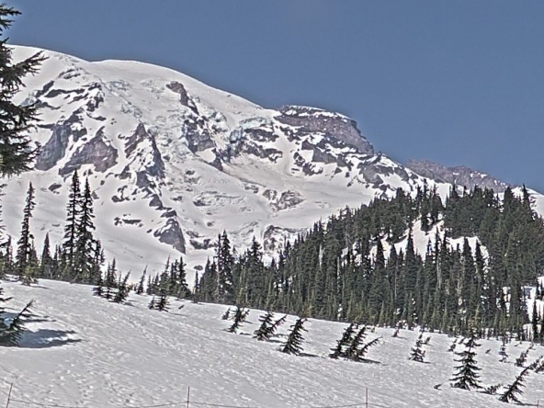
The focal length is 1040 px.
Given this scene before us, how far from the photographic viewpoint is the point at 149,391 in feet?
118

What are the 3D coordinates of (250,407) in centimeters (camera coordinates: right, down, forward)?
(-69, 696, 3554)

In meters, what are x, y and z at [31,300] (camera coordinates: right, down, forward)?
(-12.68, 5.33, 58.23)

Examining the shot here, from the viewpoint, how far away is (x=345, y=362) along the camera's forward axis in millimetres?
52131

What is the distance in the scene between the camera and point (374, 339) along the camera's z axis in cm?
6898

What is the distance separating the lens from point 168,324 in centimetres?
5847

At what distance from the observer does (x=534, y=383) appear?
55.6 metres

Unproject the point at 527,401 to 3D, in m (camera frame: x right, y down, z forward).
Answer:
(11.90, 9.22, 47.14)

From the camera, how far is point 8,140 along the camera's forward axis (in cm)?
2394

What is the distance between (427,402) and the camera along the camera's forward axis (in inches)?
1624

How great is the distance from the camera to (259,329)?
199 feet

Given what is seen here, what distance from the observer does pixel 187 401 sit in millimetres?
33966
